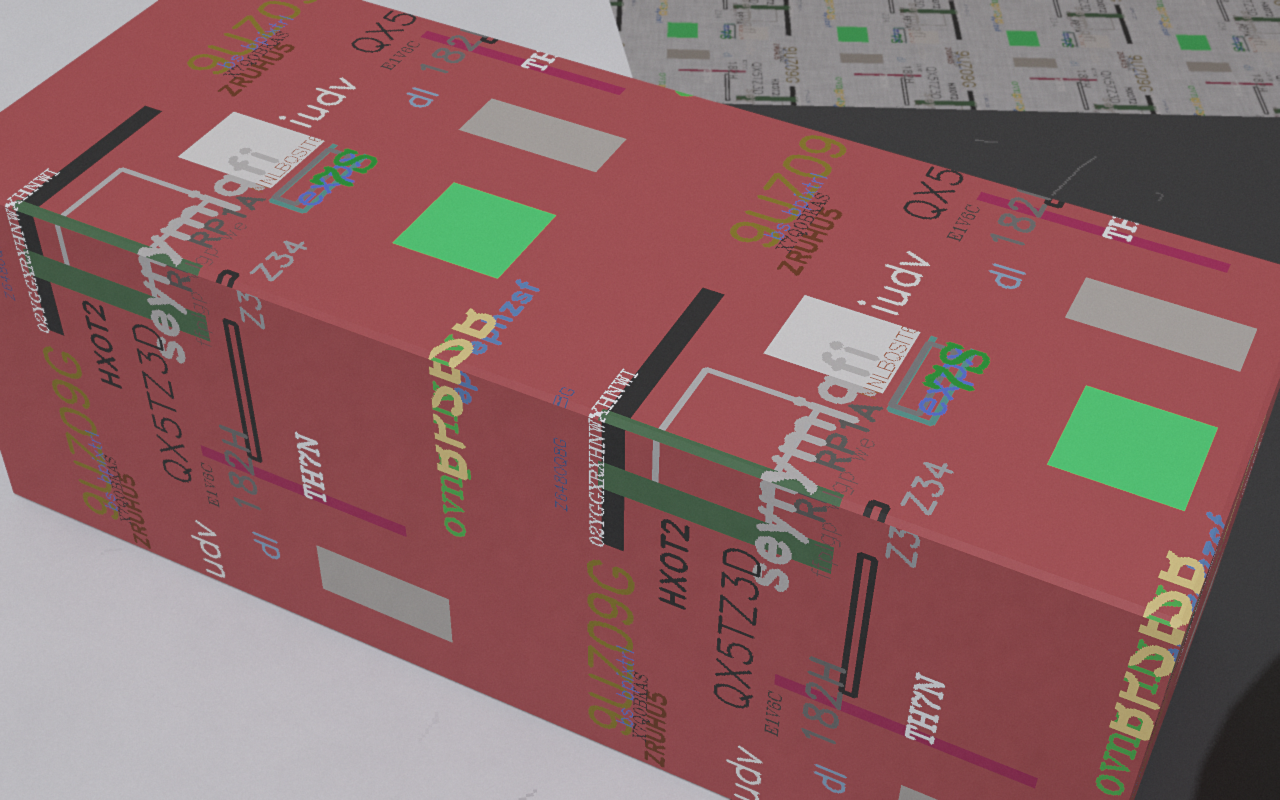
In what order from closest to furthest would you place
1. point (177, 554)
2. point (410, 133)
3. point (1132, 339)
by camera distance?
point (1132, 339), point (410, 133), point (177, 554)

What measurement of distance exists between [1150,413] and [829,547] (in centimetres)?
4.6

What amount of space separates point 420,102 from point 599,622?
3.44 inches

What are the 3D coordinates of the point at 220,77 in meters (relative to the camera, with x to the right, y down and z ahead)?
(-0.067, -0.051, 0.288)

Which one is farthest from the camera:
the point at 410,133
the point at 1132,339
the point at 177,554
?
the point at 177,554

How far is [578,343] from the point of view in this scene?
0.789ft

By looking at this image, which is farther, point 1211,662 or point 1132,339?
point 1211,662

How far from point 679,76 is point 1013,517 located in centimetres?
185.0

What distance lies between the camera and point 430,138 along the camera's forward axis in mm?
276

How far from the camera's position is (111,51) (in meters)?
0.293

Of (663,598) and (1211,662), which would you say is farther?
(1211,662)

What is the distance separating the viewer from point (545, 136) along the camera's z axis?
277mm

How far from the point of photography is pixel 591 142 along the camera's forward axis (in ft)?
0.904

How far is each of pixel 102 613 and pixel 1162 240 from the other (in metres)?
0.176

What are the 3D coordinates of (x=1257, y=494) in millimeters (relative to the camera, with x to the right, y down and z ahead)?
(111, 17, 323)

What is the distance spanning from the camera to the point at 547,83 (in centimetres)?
28.8

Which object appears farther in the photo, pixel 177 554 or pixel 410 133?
pixel 177 554

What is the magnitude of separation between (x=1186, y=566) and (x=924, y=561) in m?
0.030

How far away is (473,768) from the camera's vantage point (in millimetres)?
273

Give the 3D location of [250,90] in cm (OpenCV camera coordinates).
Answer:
(-6.2, -4.9, 28.5)

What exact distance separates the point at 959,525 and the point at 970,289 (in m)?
0.046

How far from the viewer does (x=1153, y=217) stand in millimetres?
384

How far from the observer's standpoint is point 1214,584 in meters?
0.307
